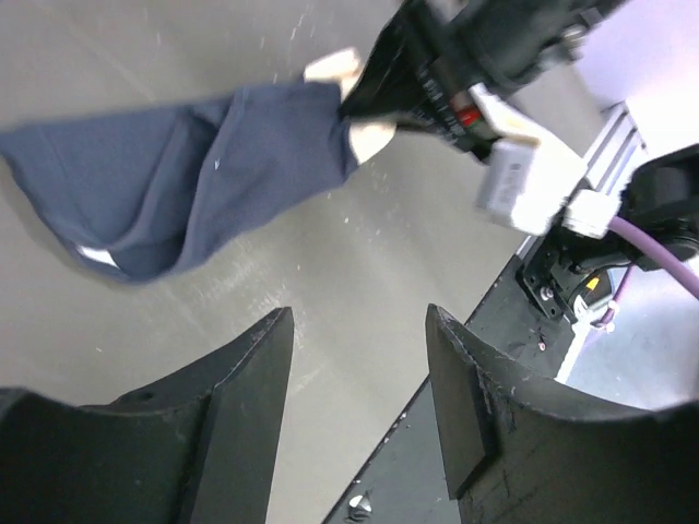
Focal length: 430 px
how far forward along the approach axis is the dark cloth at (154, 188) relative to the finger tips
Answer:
Approx. 0.106 m
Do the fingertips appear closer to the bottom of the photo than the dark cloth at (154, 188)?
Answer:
Yes
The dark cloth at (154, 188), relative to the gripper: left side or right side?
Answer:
Left
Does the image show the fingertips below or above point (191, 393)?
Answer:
Above
